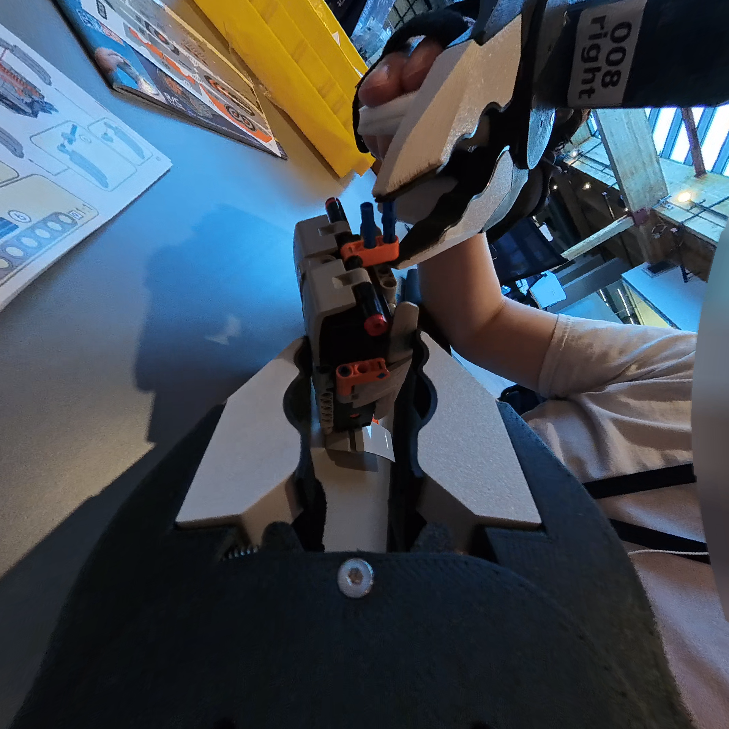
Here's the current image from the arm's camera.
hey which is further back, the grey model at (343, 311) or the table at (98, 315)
the table
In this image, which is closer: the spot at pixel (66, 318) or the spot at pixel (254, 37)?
the spot at pixel (66, 318)
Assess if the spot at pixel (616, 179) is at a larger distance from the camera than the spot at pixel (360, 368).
yes
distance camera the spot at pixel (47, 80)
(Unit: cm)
approx. 16.8 cm
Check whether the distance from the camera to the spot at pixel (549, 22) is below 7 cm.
no
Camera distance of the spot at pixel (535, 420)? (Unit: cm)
approx. 37.5 cm
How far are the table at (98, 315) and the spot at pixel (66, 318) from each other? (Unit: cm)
approx. 1.1 cm
